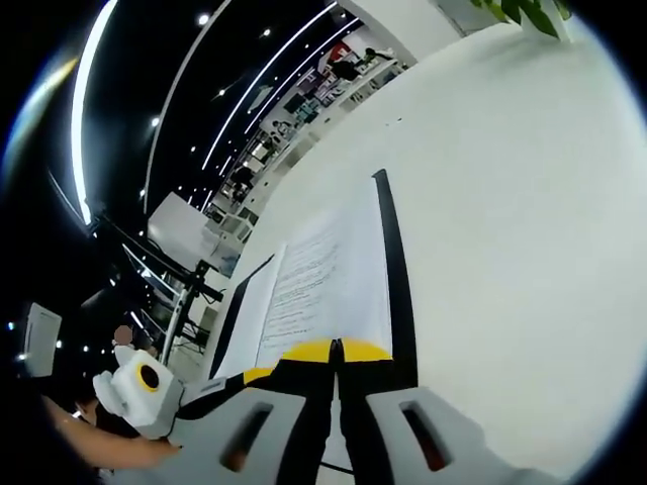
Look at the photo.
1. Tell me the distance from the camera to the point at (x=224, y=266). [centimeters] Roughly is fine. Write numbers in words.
Three hundred eighty-nine centimetres
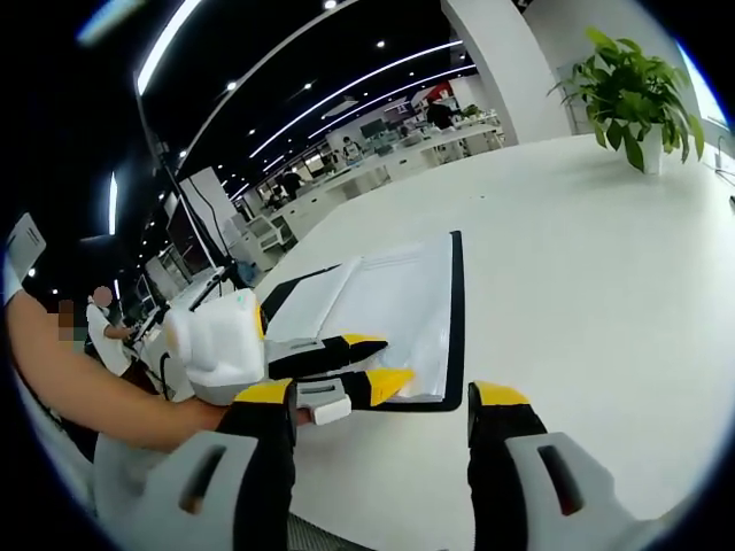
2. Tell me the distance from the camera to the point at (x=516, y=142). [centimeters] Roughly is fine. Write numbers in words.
Two hundred three centimetres
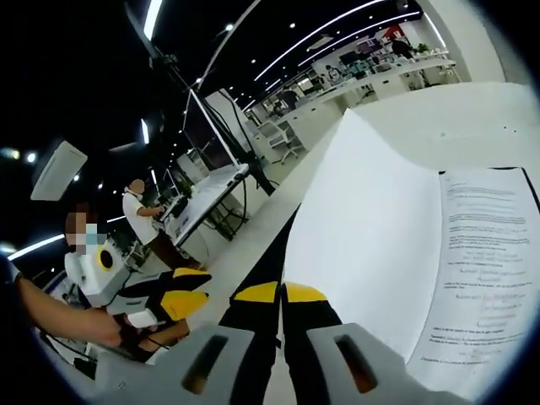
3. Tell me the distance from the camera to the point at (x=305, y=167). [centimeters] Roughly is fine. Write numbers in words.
Fifty-six centimetres
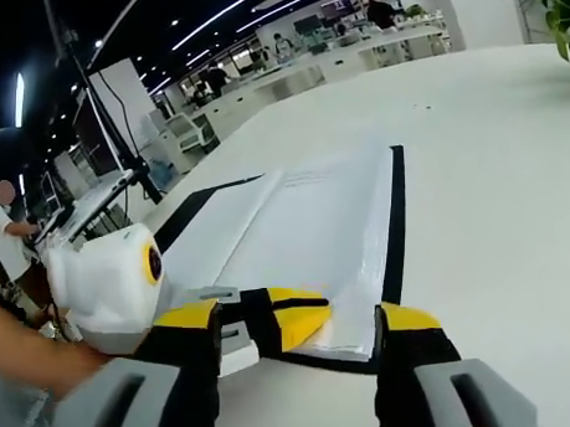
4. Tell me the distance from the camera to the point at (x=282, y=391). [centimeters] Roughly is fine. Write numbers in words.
Seventeen centimetres
